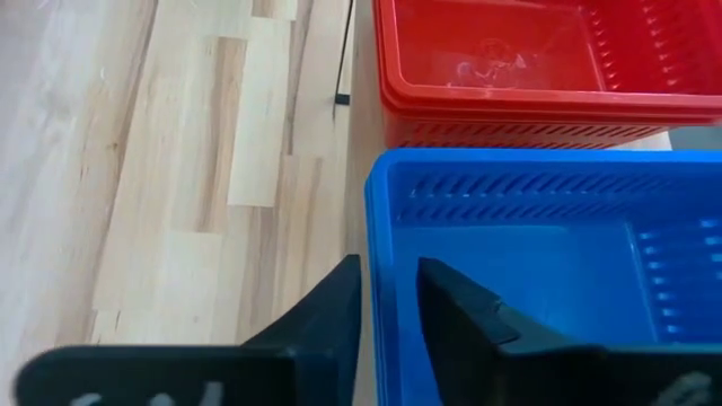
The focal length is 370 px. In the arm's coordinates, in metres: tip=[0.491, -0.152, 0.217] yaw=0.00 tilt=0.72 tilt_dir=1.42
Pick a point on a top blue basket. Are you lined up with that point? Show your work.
Top blue basket: pixel (542, 259)
Where the gripper would land if lowered vertically: (394, 266)
Gap right in the image ≈ 0.085 m
Gap up in the image ≈ 0.015 m
Image right, in the arm's axes = (cos(yaw), sin(yaw)) = (cos(0.00), sin(0.00)) = (1.000, 0.000)
Image up, in the arm's axes = (-sin(yaw), cos(yaw)) = (0.000, 1.000)
Move = gap right * image right + gap up * image up = 0.085 * (1.000, 0.000) + 0.015 * (0.000, 1.000) = (0.085, 0.015) m
New position = tip + move = (0.491, -0.152) + (0.085, 0.015) = (0.576, -0.137) m
Length of the move = sqrt(0.085^2 + 0.015^2) = 0.086 m
Lined up (within 0.02 m)? 0.086 >= 0.02, so no
